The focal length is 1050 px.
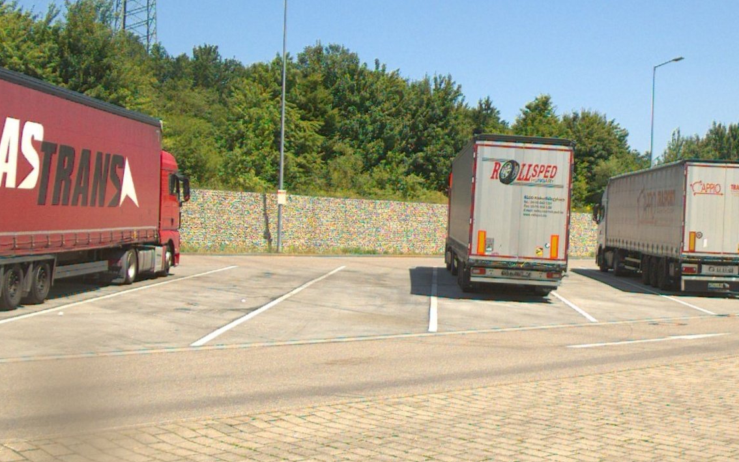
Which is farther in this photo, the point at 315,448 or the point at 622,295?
the point at 622,295

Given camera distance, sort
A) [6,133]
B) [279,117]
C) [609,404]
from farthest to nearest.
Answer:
[279,117] → [6,133] → [609,404]

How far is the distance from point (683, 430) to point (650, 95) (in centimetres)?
6283

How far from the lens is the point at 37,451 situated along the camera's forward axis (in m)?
6.90

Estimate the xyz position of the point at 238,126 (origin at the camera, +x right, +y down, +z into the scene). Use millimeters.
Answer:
(-6412, -4931, 52657)

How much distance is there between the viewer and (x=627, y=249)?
42.3m

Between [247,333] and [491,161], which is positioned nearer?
[247,333]

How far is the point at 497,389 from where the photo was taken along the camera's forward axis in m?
9.94

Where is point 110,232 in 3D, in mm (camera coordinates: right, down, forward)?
(-5869, 32, 24491)

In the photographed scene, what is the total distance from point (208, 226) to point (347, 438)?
39832mm

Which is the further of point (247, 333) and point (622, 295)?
point (622, 295)

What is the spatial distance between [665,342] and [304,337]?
5.85m

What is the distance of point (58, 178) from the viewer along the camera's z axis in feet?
69.5

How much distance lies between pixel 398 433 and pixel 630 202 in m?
33.8

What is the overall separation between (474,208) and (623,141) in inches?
1958

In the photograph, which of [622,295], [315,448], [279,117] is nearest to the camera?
[315,448]

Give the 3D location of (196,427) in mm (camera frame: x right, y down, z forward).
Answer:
(-1251, 1360, 7742)

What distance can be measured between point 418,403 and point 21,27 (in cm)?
3895

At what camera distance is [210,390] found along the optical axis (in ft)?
34.8

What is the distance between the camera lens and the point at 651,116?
223ft

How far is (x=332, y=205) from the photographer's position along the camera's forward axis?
169ft

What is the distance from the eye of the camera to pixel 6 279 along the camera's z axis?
1929cm

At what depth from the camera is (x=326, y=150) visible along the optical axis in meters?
56.2
